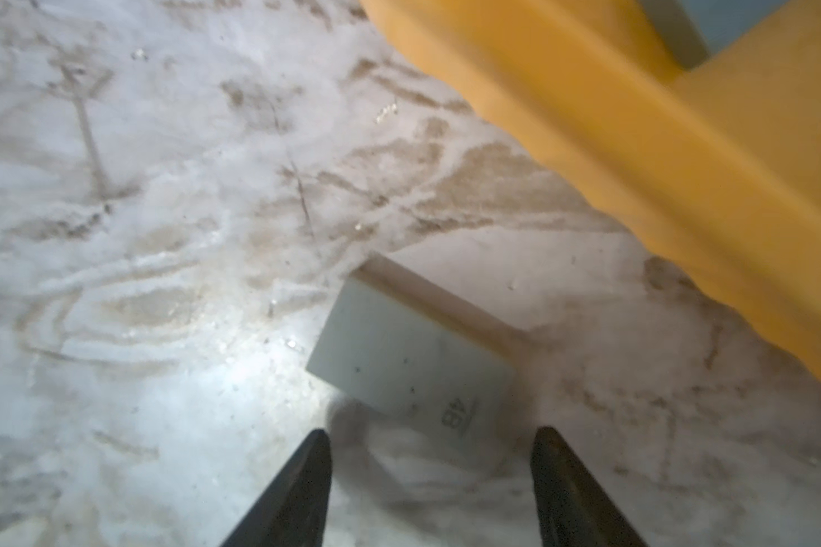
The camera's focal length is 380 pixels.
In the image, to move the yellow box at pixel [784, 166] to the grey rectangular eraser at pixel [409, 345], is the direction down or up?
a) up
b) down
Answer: b)
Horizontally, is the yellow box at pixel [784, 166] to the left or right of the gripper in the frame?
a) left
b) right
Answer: b)
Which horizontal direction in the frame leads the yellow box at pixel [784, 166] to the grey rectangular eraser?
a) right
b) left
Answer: b)
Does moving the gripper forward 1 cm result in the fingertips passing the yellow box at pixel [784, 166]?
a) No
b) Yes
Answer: a)
